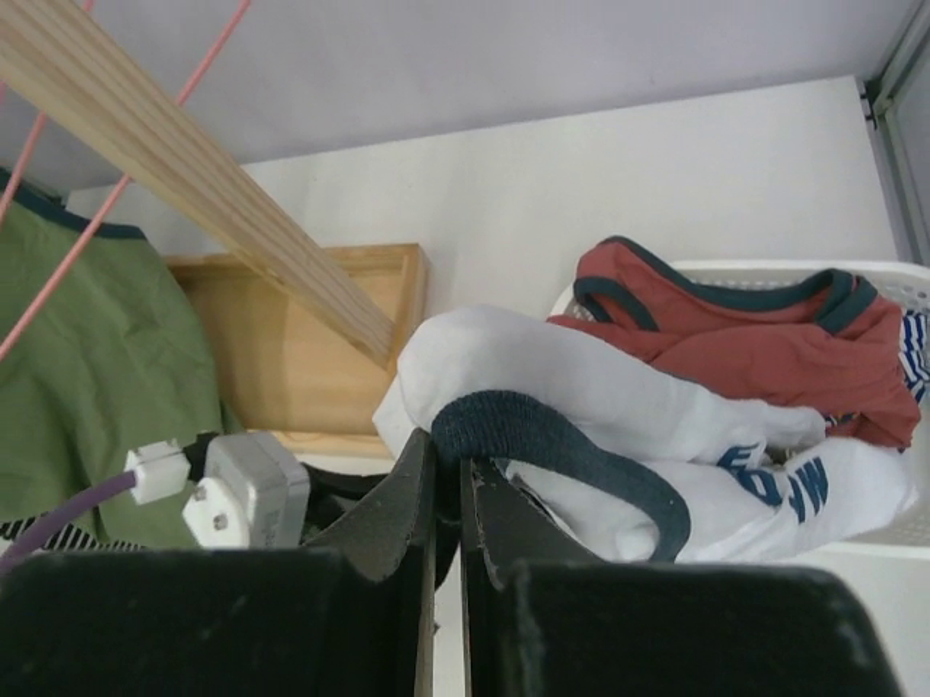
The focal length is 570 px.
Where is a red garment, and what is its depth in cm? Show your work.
Position in the image: (811, 341)
Edge pixels: (581, 261), (902, 375)
Span in pixels = sqrt((902 - 581)^2 + (375 - 261)^2) = 341 px
Real span ≈ 27.7 cm
Distance = focal length * real span / span in pixels = 570 * 27.7 / 341 = 46.3 cm
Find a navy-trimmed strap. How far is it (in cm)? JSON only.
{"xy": [488, 424], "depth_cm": 12.8}
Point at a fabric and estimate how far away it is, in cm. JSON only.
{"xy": [111, 373], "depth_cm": 60.8}
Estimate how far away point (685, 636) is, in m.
0.03
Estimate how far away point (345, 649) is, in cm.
3.4
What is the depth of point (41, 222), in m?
0.53
